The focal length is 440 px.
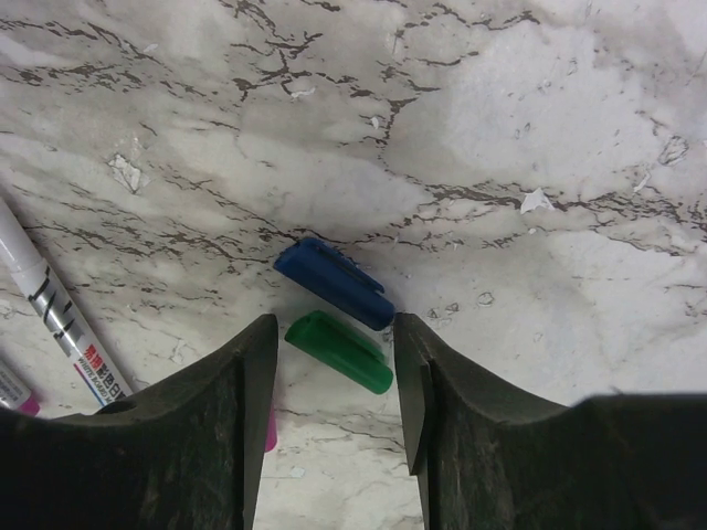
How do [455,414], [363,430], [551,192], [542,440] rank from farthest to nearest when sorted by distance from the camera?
[363,430]
[551,192]
[455,414]
[542,440]

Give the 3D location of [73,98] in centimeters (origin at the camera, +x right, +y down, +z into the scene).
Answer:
(-7.5, -4.5, 11.4)

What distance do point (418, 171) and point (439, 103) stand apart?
20 millimetres

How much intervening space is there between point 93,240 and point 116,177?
23 mm

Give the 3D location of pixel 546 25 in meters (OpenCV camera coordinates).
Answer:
(0.050, -0.063, 0.112)

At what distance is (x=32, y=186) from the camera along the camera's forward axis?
0.409ft

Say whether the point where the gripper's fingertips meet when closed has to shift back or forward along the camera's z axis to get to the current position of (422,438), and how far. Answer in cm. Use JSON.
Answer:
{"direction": "back", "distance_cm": 5.5}

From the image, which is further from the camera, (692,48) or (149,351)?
(149,351)

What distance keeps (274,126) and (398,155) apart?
0.04 m

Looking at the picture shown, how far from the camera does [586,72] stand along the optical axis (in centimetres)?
11.8

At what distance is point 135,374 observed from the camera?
160 millimetres

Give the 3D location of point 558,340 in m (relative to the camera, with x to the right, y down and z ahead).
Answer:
(0.077, 0.028, 0.163)

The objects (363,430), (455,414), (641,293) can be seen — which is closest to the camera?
(455,414)

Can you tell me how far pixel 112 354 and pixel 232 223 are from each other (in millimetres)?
70

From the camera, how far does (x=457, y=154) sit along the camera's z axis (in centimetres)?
12.7

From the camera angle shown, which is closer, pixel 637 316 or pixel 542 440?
pixel 542 440

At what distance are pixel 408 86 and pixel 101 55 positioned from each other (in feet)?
0.26

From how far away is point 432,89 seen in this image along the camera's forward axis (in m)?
0.12

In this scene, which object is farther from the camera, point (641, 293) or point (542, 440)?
point (641, 293)

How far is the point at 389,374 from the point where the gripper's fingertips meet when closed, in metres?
0.03

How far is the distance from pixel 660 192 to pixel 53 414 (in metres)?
0.23

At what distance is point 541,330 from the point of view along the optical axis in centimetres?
16.1

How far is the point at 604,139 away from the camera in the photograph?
12.8cm

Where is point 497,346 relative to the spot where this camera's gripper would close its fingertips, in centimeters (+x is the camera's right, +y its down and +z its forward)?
(6.0, 1.1, 1.4)

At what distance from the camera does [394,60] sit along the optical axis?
11.4 centimetres

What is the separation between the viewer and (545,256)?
145 mm

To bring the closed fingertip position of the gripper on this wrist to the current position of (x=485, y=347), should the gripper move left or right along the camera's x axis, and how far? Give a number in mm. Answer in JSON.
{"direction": "right", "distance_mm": 56}
